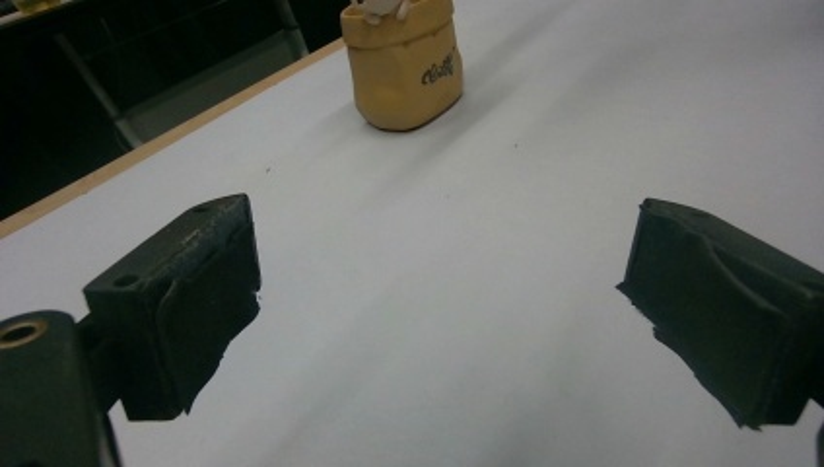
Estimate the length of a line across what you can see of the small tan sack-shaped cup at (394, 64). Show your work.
Real size ≈ 7.8 cm
Opposite edges: (353, 72), (460, 54)
Size in pixels = √((460 - 353)² + (72 - 54)²) = 109 px
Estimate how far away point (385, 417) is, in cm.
15.0
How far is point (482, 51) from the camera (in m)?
0.387
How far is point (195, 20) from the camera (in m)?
1.531
